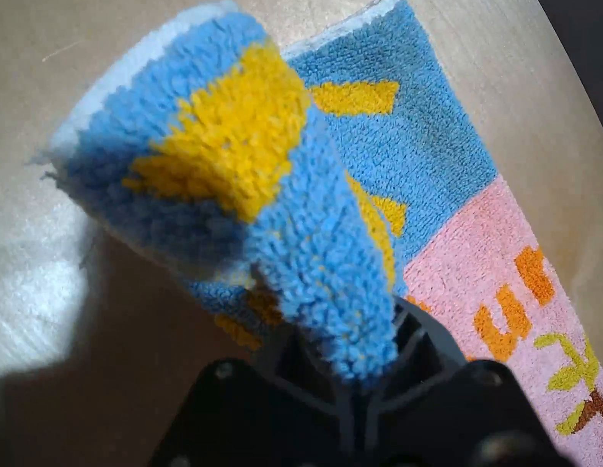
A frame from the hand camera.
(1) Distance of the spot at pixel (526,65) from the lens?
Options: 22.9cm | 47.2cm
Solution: 22.9cm
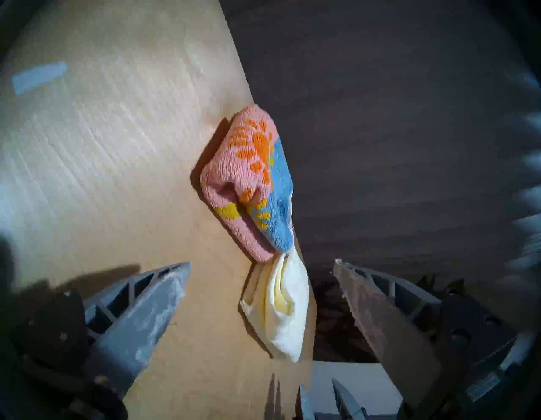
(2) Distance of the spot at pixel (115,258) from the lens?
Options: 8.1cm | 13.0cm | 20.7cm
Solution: 13.0cm
